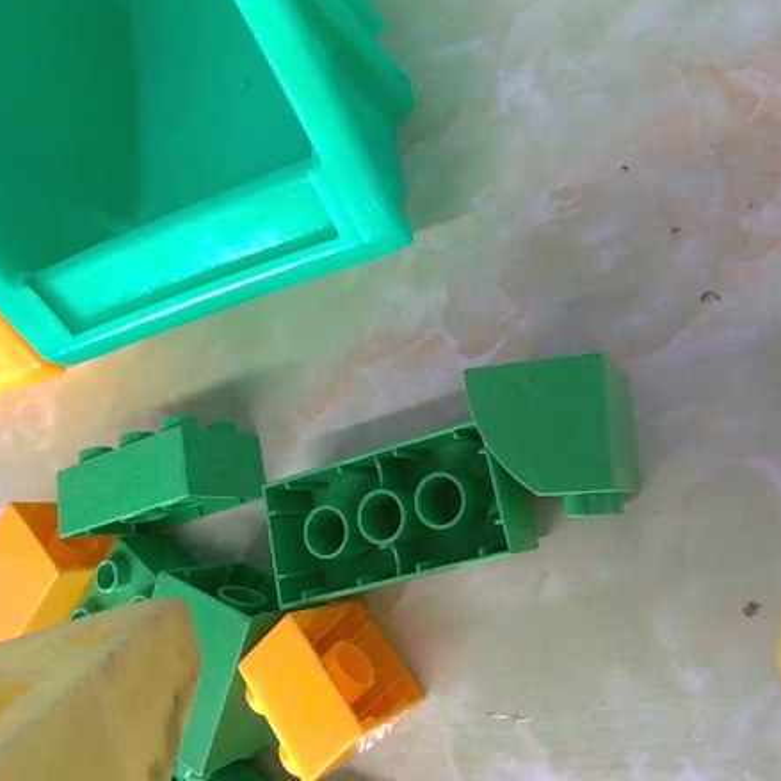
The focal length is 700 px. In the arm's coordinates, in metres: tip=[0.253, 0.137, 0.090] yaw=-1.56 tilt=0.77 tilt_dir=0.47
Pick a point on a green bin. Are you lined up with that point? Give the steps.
Green bin: at (326, 159)
Where the gripper would land if lowered vertically: (619, 579)
Gap right in the image ≈ -0.048 m
Gap up in the image ≈ 0.096 m
Image right, in the arm's axes = (cos(yaw), sin(yaw)) = (cos(-1.56), sin(-1.56)) = (0.011, -1.000)
Image up, in the arm's axes = (-sin(yaw), cos(yaw)) = (1.000, 0.011)
Move = gap right · image right + gap up · image up = -0.048 · (0.011, -1.000) + 0.096 · (1.000, 0.011) = (0.095, 0.049) m
New position = tip + move = (0.253, 0.137) + (0.095, 0.049) = (0.348, 0.186) m
Distance to move = √(0.095² + 0.049²) = 0.107 m
Lined up (within 0.02 m)? 0.107 ≥ 0.02, so no
